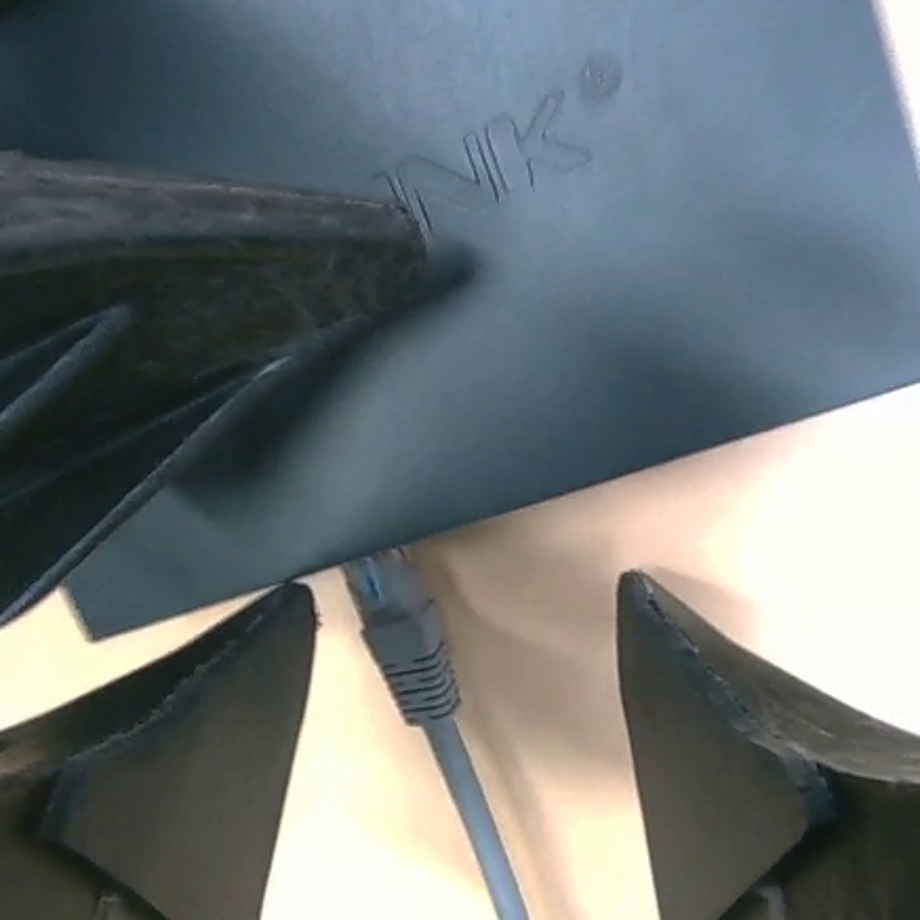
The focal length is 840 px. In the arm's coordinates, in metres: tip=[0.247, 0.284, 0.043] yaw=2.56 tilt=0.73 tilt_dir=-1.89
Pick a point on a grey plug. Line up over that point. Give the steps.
Grey plug: pixel (407, 647)
Going straight down, the gripper lands at: (491, 564)
Gap right in the image ~ -0.015 m
Gap up in the image ~ -0.014 m
Image right, in the arm's axes = (cos(yaw), sin(yaw)) = (cos(2.56), sin(2.56)) = (-0.836, 0.549)
Image up, in the arm's axes = (-sin(yaw), cos(yaw)) = (-0.549, -0.836)
Move = gap right * image right + gap up * image up = -0.015 * (-0.836, 0.549) + (-0.014) * (-0.549, -0.836) = (0.020, 0.003) m
New position = tip + move = (0.247, 0.284) + (0.020, 0.003) = (0.267, 0.287) m
Distance to move = sqrt(0.020**2 + 0.003**2) = 0.02022 m
Already lined up (within 0.02 m)? 0.02022 >= 0.02, so no
